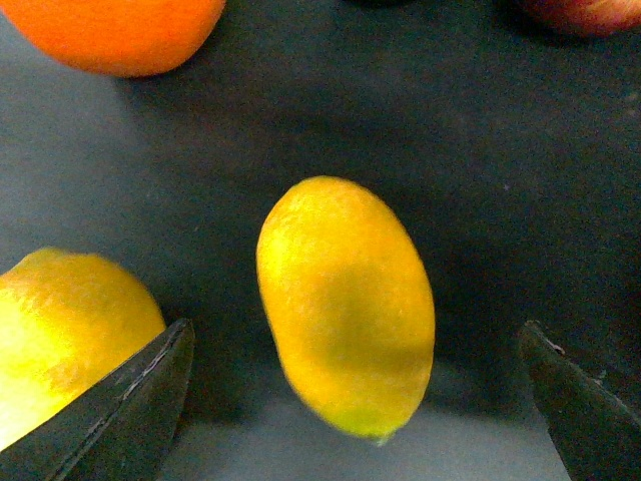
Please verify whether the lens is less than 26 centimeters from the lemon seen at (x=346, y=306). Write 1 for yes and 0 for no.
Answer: 1
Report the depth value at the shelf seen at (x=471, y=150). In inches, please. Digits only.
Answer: 6.9
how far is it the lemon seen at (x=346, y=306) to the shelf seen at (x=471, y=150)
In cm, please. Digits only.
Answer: 10.5
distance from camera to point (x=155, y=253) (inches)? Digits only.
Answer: 6.7
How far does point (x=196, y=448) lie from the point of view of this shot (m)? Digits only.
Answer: 0.147
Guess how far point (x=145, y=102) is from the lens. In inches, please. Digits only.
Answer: 7.4
